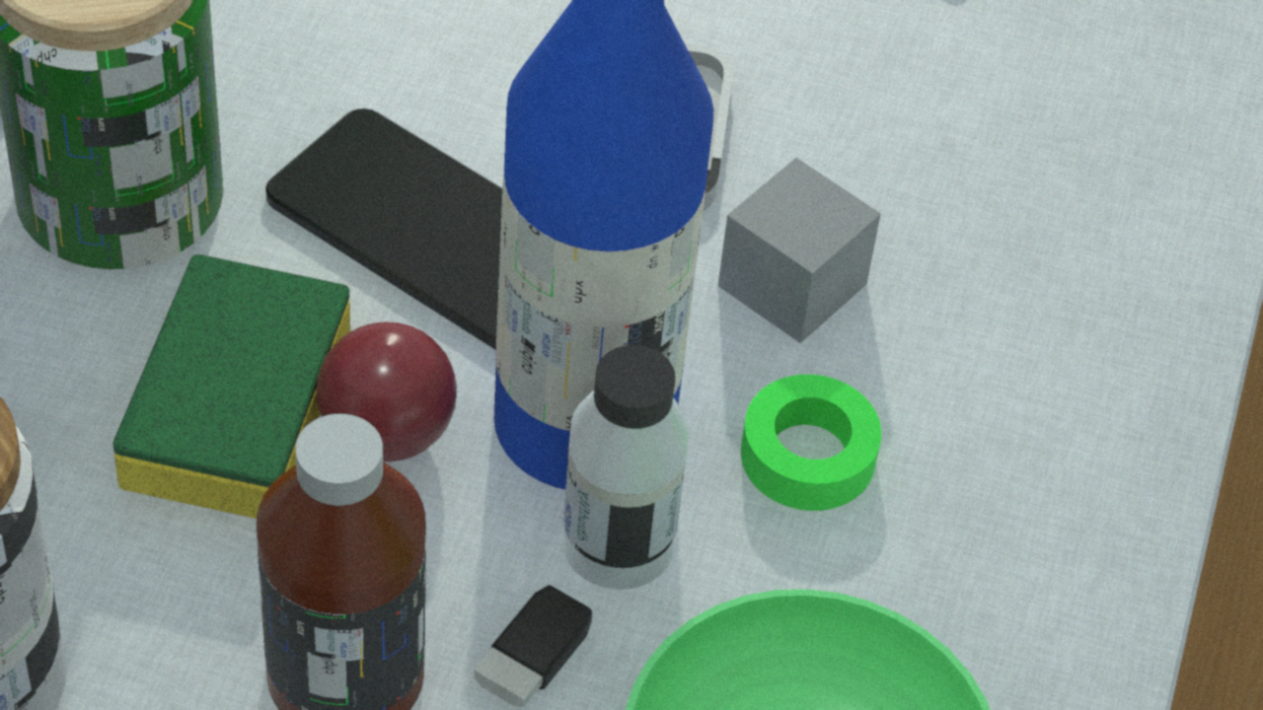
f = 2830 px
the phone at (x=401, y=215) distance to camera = 1.229 m
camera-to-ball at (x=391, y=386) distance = 1.115 m
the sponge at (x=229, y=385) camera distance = 1.137 m
